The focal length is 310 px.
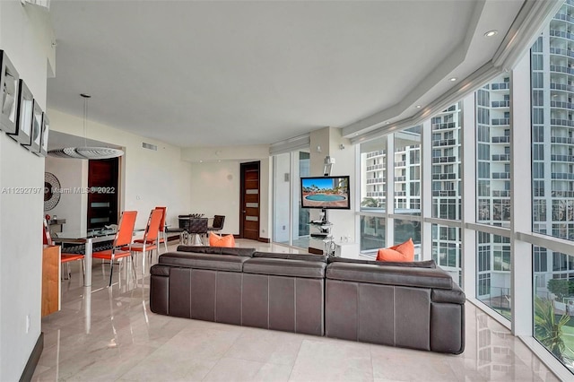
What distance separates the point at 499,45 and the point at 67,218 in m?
8.56

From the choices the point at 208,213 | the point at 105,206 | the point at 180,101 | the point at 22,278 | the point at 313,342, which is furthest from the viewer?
the point at 208,213

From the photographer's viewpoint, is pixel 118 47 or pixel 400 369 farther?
pixel 118 47

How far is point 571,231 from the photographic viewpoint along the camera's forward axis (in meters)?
2.40

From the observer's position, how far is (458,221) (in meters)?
4.25

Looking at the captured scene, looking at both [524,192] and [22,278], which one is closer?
[22,278]

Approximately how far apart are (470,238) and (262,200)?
232 inches

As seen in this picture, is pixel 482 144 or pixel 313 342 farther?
pixel 482 144

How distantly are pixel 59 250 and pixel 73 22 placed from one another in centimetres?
226

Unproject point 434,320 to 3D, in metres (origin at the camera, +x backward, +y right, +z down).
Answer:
(-2.60, 1.23, 1.08)

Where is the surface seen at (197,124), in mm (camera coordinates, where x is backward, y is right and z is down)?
(-6562, -1878, -1406)

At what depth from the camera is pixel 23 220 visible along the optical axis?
2.08 metres

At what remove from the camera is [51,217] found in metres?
6.94

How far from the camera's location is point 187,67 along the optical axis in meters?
3.70

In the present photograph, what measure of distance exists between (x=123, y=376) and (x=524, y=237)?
11.7 feet

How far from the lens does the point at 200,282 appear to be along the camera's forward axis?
321cm

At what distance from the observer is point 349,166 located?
7.01 meters

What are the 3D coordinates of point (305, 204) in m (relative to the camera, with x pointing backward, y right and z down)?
(-6.54, 0.39, 0.29)

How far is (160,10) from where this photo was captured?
2.55 metres

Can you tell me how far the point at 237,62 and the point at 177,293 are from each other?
8.62 ft

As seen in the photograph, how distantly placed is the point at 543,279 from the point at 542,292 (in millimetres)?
134

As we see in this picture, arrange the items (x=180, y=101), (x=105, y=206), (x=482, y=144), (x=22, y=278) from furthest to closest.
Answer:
(x=105, y=206) → (x=180, y=101) → (x=482, y=144) → (x=22, y=278)

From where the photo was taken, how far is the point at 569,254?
7.47 feet
